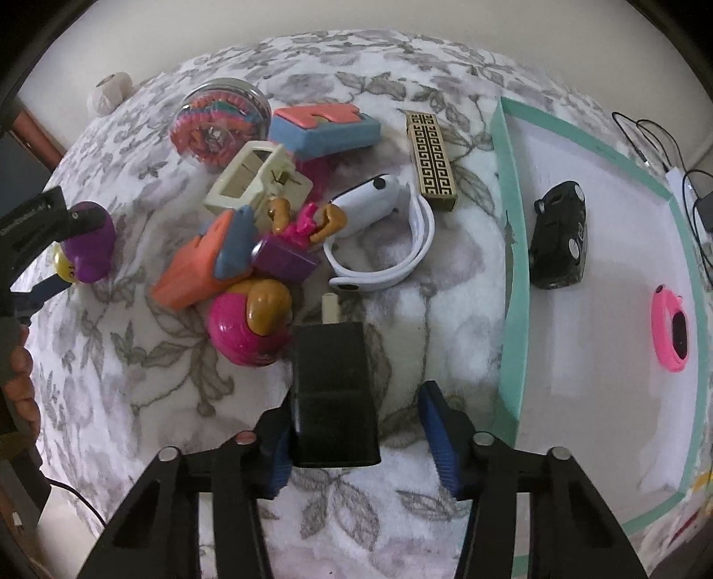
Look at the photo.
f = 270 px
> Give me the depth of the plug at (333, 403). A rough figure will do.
Roughly 4 in
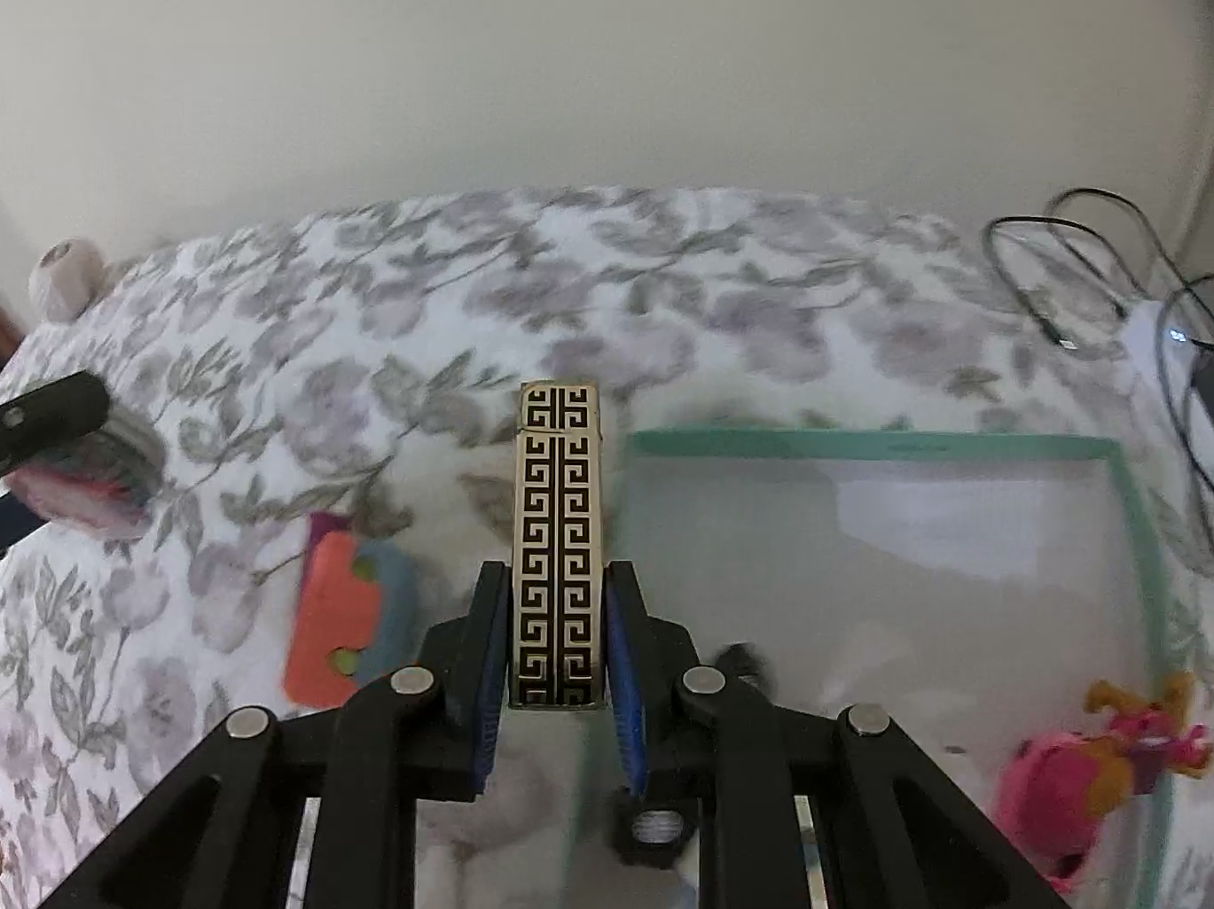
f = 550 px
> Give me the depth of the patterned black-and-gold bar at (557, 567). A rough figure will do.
Roughly 5 in
